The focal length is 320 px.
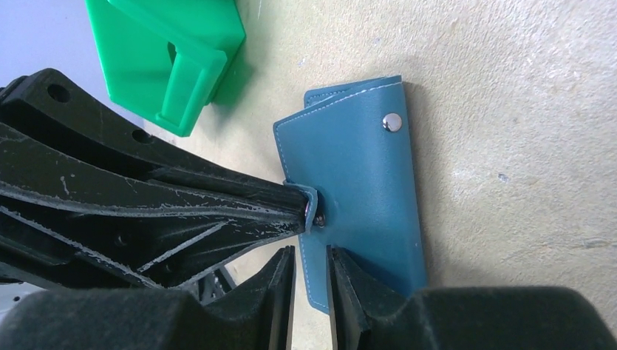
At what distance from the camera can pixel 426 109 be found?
0.388 feet

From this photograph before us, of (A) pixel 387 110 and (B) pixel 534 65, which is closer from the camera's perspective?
(B) pixel 534 65

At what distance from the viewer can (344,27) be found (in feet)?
0.48

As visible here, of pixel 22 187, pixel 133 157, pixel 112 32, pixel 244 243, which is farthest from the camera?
pixel 112 32

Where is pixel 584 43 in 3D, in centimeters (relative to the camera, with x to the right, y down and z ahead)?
(6.9, -3.3, 7.8)

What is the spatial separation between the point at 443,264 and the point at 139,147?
5.30 inches

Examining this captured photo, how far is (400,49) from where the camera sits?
0.12m

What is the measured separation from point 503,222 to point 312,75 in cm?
11.4

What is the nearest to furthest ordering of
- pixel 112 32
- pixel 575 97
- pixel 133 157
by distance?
pixel 575 97 → pixel 133 157 → pixel 112 32

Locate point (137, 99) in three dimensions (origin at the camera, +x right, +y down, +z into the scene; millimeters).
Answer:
(-143, -63, 271)

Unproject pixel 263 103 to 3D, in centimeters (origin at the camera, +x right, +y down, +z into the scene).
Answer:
(-3.1, -4.8, 22.0)

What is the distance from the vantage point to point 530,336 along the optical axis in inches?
1.20

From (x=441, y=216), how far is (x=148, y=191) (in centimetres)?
11.5

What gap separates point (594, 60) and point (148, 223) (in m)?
0.17

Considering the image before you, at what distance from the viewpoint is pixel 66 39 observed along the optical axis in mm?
534

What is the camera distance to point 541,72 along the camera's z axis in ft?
0.28

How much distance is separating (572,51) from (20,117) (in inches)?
7.00

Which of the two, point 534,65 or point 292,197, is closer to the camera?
point 534,65

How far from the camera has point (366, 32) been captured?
0.442 ft

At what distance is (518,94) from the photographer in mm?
92

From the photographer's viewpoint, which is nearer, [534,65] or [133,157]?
[534,65]

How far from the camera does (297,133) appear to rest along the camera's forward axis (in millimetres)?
159

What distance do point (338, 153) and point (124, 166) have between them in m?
0.09
